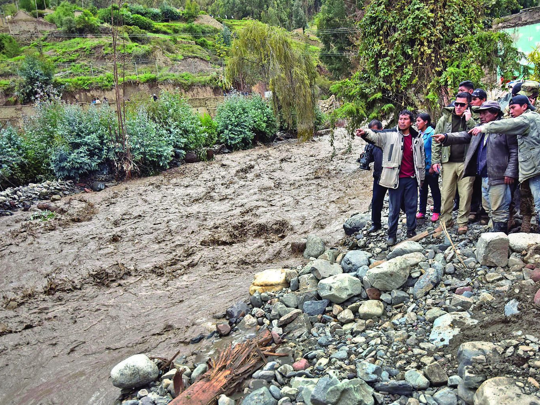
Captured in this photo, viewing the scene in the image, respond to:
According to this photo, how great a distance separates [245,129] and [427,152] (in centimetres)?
1521

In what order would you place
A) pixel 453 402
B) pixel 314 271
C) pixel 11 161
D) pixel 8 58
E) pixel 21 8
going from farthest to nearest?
pixel 21 8, pixel 8 58, pixel 11 161, pixel 314 271, pixel 453 402

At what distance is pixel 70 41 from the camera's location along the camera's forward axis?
5209cm

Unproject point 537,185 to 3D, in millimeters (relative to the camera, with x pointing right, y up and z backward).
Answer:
(3227, 209, -4428)

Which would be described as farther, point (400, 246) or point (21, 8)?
point (21, 8)

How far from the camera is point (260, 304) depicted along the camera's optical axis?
17.1 ft

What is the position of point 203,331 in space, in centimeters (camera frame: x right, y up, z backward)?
(-88, -171, -505)

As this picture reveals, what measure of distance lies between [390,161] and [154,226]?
22.1 feet

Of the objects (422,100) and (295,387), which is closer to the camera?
(295,387)

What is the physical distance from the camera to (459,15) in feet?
31.8

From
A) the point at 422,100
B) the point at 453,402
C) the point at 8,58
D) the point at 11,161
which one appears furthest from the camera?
the point at 8,58

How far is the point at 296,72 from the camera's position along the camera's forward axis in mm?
19678

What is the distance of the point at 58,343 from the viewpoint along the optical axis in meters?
5.38

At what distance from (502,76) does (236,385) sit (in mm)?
9783

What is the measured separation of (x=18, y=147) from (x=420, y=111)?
45.1 ft

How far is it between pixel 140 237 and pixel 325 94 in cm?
3174

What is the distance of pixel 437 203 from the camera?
20.2 ft

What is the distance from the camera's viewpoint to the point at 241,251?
7.85 meters

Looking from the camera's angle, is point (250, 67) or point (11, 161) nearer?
point (11, 161)

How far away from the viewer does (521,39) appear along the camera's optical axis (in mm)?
19187

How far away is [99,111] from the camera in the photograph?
1556cm

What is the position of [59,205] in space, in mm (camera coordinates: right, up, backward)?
(-6506, -79, -11920)

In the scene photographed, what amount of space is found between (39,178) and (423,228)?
1338 centimetres
